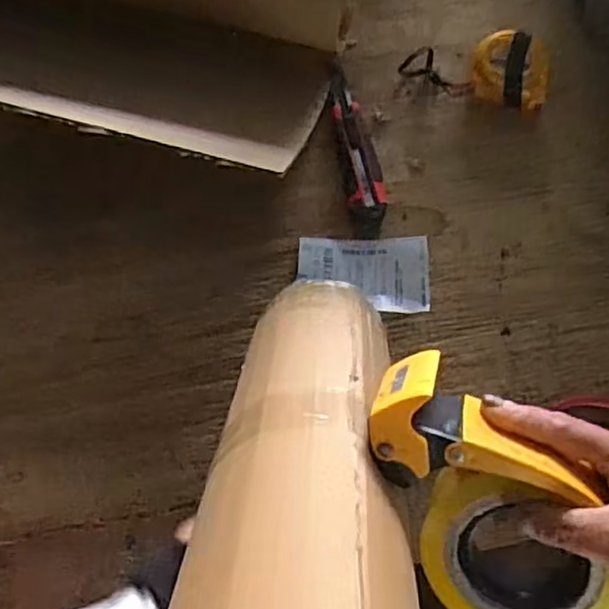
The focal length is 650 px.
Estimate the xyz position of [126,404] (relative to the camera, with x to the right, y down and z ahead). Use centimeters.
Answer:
(-17.1, 9.5, 62.3)

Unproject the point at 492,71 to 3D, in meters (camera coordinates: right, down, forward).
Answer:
(0.185, -0.229, 0.641)

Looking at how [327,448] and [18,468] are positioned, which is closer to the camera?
[327,448]

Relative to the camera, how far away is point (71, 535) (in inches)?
23.61

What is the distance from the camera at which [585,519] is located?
33.3 centimetres

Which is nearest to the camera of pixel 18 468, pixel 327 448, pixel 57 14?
pixel 327 448

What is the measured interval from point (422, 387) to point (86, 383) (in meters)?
0.386

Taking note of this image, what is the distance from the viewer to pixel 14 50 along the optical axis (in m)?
0.744

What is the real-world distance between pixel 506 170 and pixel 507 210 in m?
0.040

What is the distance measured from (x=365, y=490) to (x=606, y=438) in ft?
0.441

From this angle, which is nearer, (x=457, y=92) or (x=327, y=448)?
(x=327, y=448)

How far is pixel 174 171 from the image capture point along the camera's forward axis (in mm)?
640

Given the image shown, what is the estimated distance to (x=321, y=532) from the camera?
0.290 meters

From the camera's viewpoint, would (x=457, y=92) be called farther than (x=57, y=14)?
No

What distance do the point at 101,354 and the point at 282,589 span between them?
0.416 m

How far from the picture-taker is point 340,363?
16.94 inches

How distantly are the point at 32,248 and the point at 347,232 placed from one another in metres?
0.313

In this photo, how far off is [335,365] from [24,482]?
35.7cm

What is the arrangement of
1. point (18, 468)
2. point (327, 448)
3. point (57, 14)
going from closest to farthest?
point (327, 448) → point (18, 468) → point (57, 14)

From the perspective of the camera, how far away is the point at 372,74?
0.682 meters

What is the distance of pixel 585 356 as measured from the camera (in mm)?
616

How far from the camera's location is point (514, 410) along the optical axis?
36.9 centimetres

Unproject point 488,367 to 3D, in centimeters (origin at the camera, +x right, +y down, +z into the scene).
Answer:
(17.4, 6.0, 61.6)
